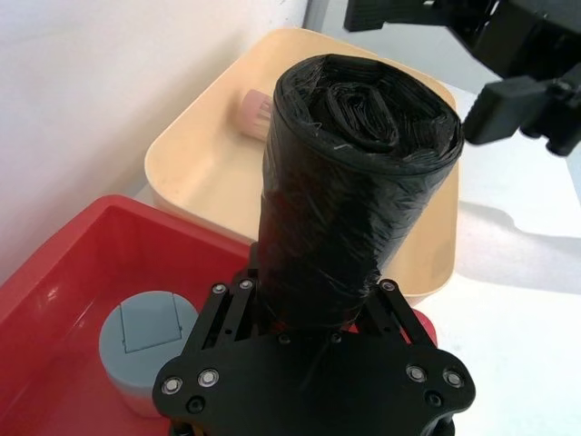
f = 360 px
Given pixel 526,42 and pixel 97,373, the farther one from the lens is pixel 97,373.
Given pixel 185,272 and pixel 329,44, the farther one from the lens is pixel 329,44.
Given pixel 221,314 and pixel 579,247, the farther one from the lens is pixel 579,247.
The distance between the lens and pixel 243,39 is 45.1 centimetres.
